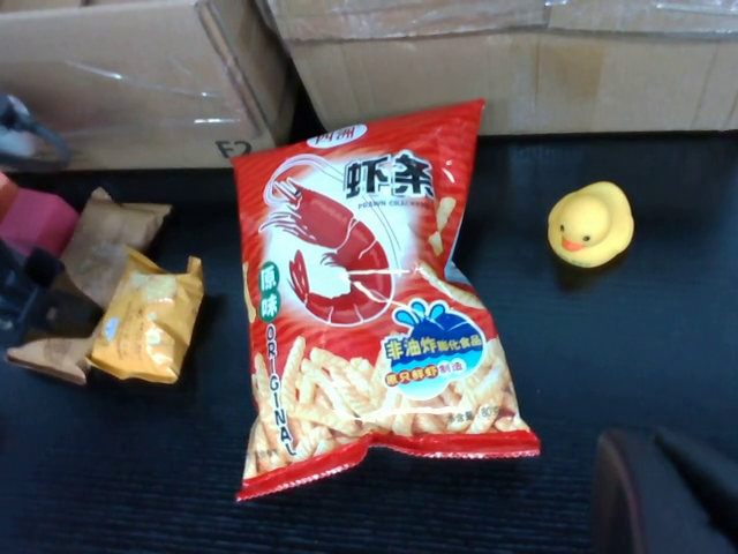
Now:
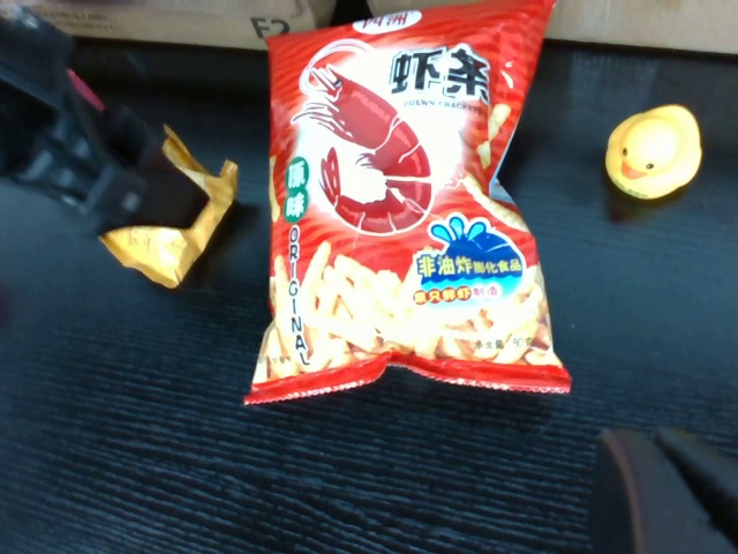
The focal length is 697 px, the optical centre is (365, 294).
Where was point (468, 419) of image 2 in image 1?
[452, 491]
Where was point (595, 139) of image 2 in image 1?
[536, 218]
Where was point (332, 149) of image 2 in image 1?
[298, 252]
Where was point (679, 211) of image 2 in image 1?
[621, 276]
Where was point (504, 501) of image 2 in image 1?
out of view
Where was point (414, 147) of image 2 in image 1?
[371, 243]
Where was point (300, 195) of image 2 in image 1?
[273, 296]
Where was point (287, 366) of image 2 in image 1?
[275, 458]
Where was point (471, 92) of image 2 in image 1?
[417, 191]
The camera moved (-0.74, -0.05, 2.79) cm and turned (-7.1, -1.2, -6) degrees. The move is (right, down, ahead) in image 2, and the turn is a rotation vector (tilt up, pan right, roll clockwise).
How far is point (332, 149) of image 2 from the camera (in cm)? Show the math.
In image 1: (298, 252)
Lens distortion: small
Corrected for the turn = (298, 252) rotated by (7.1, 1.2, 6) degrees = (321, 158)
Shift in x = 321 - 332 = -11 px
Pixels from centre = 321 - 365 = -44 px
Depth = (focal length × move right - pixels from centre × move ahead) / shift = (697 × (-0.74) - (-44) × 2.79) / (-11) = (-515.78 - (-122.76)) / (-11) = -393.02 / (-11) = 35.7 cm
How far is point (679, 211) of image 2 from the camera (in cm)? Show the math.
In image 1: (621, 276)
Lens distortion: small
Corrected for the turn = (621, 276) rotated by (7.1, 1.2, 6) degrees = (645, 217)
Shift in x = 645 - 679 = -34 px
Pixels from centre = 645 - 365 = 280 px
Depth = (focal length × move right - pixels from centre × move ahead) / shift = (697 × (-0.74) - 280 × 2.79) / (-34) = (-515.78 - 781.2) / (-34) = -1296.98 / (-34) = 38.1 cm
